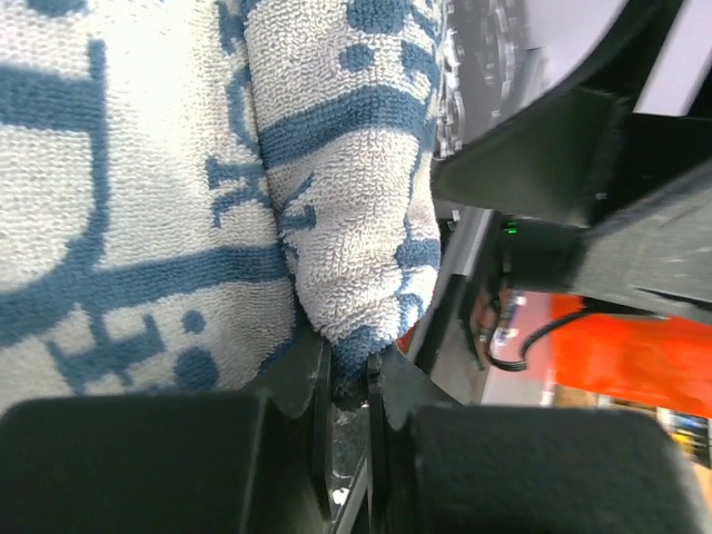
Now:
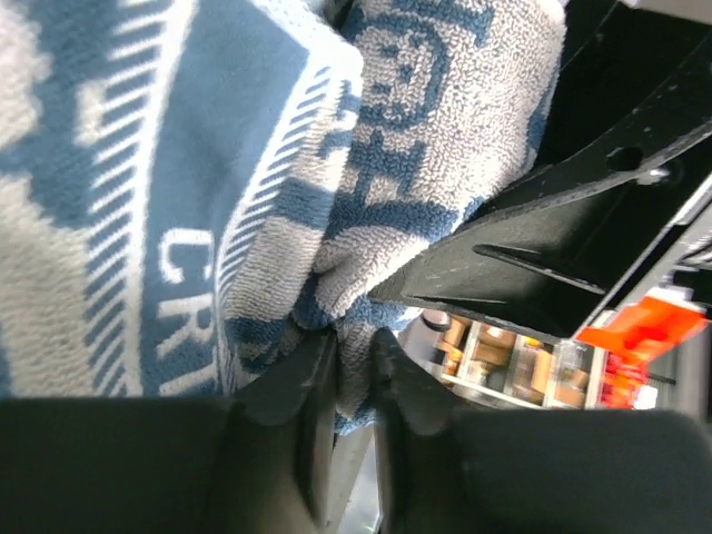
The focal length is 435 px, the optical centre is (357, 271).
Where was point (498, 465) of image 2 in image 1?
on the gripper
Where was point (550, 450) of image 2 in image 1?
on the gripper
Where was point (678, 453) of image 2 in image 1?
on the gripper
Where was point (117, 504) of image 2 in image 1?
on the gripper
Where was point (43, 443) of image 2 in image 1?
on the gripper
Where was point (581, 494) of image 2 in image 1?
on the gripper
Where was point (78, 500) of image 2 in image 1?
on the gripper
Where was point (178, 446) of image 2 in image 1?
on the gripper
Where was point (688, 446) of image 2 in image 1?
on the gripper
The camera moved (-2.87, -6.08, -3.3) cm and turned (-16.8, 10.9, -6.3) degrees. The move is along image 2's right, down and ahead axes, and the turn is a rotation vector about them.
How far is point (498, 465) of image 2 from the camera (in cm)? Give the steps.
Match in image 1: it moves with the camera, so can't triangulate
Depth ~ 3.1 cm
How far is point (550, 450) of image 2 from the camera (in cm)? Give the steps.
Match in image 1: it moves with the camera, so can't triangulate
Depth ~ 3.2 cm
